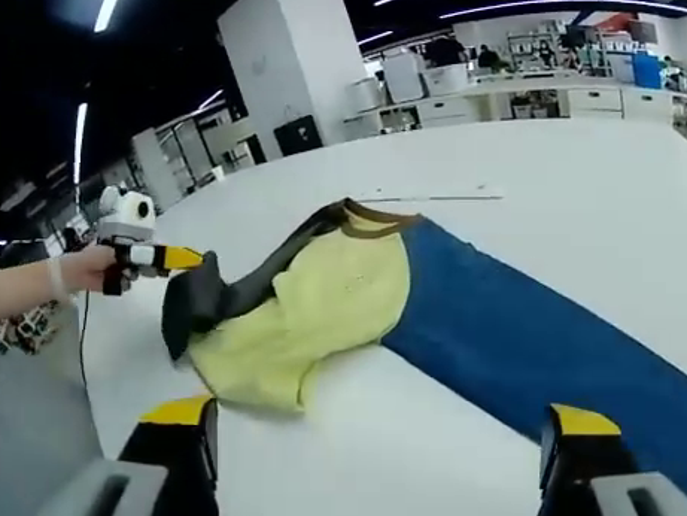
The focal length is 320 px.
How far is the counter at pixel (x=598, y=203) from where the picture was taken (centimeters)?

30.6

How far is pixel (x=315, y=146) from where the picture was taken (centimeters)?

268.8

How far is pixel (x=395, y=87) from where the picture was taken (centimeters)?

220.5

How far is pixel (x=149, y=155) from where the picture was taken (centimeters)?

494.1

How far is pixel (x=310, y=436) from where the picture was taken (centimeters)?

20.1

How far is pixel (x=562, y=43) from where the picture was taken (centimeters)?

358.6

